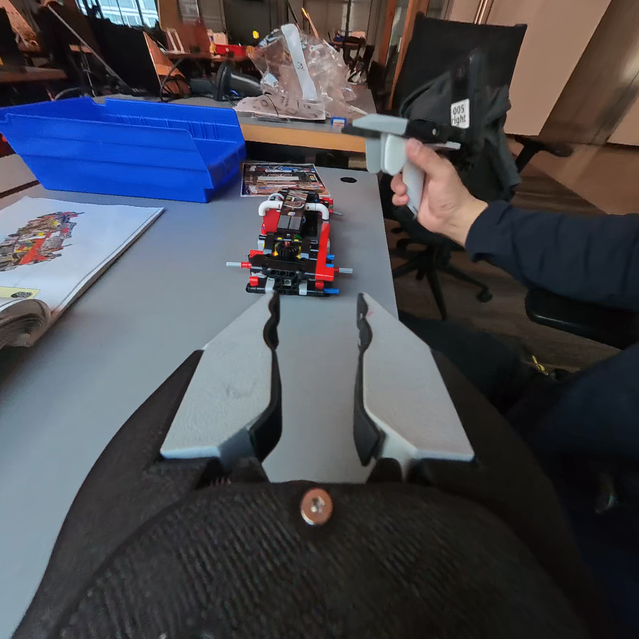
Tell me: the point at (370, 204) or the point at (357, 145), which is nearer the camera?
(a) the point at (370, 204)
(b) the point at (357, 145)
a
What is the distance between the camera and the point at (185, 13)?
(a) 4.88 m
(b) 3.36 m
a
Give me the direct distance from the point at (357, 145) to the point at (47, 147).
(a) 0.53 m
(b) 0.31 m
a
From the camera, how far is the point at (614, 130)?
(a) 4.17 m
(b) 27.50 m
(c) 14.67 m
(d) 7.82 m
a
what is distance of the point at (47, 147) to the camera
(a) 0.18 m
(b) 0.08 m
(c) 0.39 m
c
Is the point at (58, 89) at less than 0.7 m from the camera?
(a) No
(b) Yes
a
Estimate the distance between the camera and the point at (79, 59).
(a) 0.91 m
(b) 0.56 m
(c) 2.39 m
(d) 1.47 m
c
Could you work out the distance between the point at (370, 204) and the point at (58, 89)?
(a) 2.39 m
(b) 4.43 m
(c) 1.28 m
a
